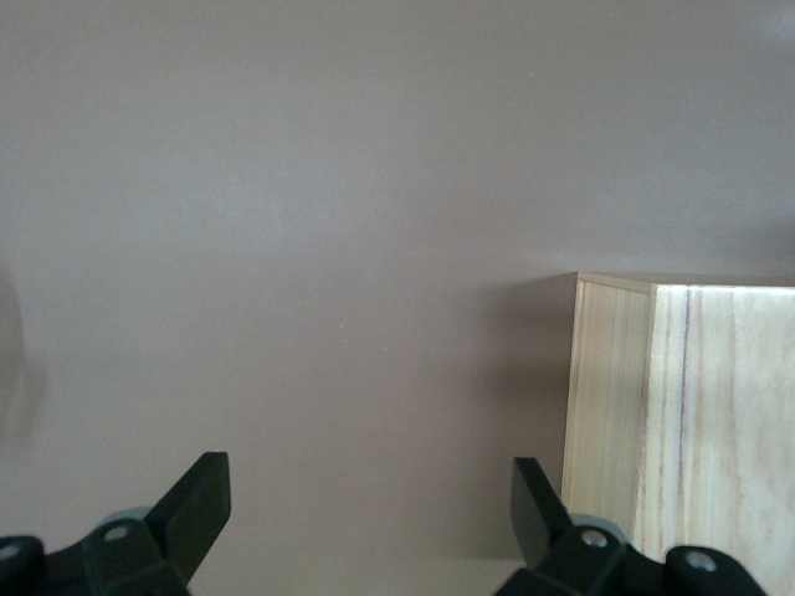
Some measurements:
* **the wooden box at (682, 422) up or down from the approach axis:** Down.
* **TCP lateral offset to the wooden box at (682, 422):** 26.5 centimetres to the right.
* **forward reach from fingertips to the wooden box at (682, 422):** 26.4 centimetres.
